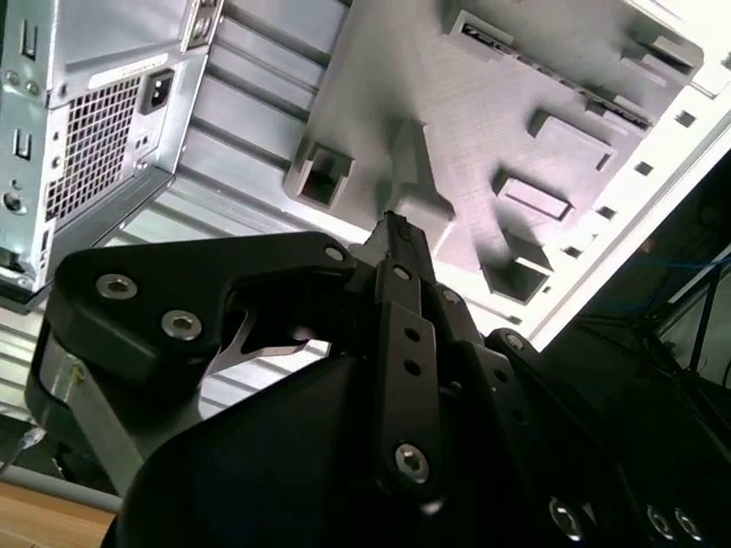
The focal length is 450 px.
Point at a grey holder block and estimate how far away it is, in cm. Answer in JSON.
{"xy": [552, 131], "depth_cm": 30.0}
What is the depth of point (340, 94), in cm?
30.4
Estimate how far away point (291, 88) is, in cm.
30.9
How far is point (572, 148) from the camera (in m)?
0.307
